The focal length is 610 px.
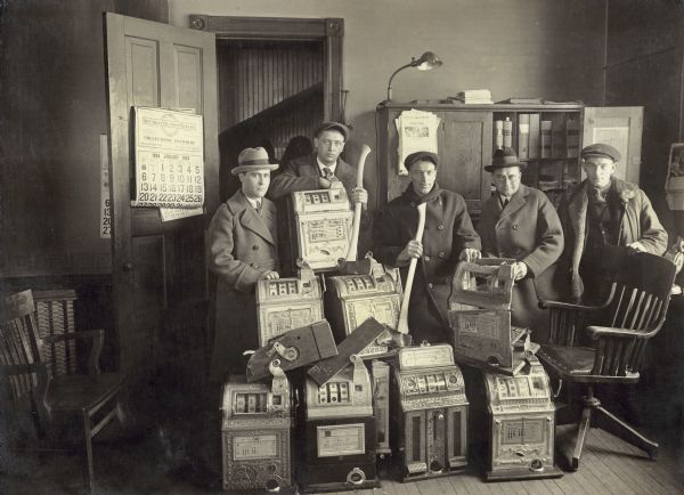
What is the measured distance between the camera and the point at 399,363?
319cm

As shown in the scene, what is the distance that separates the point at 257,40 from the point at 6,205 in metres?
2.25

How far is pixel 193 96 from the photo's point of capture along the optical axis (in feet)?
13.1

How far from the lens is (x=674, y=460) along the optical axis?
3346 mm

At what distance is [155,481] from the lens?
10.4ft

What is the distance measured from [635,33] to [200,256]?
12.2 ft

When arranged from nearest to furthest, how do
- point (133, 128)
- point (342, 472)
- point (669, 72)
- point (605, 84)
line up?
point (342, 472), point (133, 128), point (669, 72), point (605, 84)

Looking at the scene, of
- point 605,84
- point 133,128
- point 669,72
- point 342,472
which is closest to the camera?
point 342,472

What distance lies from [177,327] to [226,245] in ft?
3.11

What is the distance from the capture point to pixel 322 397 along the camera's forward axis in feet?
9.95

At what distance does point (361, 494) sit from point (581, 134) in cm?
327

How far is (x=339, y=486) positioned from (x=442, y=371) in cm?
78

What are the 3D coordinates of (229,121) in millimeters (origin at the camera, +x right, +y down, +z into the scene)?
(-1287, -1444, 6980)

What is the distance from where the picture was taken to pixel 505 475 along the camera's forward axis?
3.12m

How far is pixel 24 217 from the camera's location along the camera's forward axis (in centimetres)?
396

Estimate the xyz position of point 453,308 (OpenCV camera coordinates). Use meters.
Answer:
(0.61, 0.33, 3.34)

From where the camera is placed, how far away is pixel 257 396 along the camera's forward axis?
3.01 meters

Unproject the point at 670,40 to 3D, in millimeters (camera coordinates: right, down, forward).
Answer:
(2306, -1451, 4270)

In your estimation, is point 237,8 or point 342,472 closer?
point 342,472

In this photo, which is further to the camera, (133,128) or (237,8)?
(237,8)

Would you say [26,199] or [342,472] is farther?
[26,199]

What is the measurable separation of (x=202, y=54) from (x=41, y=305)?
6.20ft

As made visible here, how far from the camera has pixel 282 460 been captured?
118 inches
